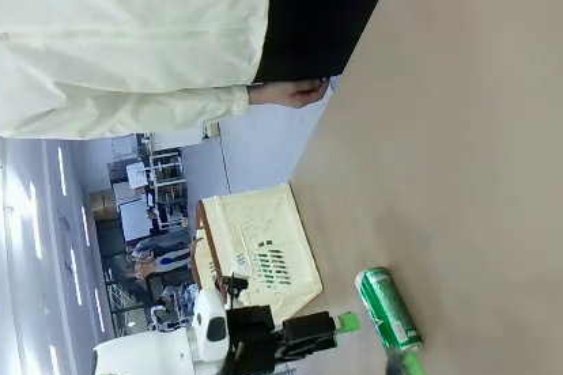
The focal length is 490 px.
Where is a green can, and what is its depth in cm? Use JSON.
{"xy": [392, 319], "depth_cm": 67.4}
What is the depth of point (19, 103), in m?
0.681
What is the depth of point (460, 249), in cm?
53.9
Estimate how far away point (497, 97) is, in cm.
42.6
